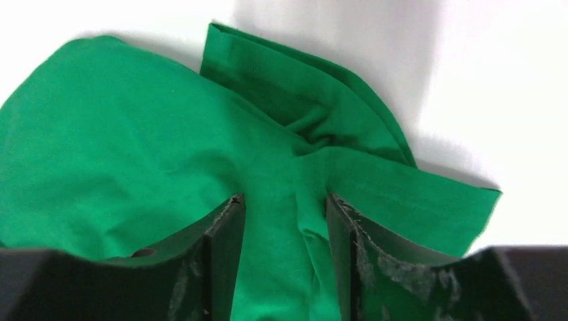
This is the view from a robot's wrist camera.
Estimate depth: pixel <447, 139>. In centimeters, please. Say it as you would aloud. sixteen centimetres
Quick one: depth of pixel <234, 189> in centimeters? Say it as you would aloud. seventeen centimetres
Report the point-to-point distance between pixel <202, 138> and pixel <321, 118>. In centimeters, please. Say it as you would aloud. seven centimetres
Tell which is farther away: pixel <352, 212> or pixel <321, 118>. pixel <321, 118>
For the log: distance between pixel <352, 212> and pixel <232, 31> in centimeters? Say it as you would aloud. eleven centimetres
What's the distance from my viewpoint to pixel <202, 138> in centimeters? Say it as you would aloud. sixteen centimetres
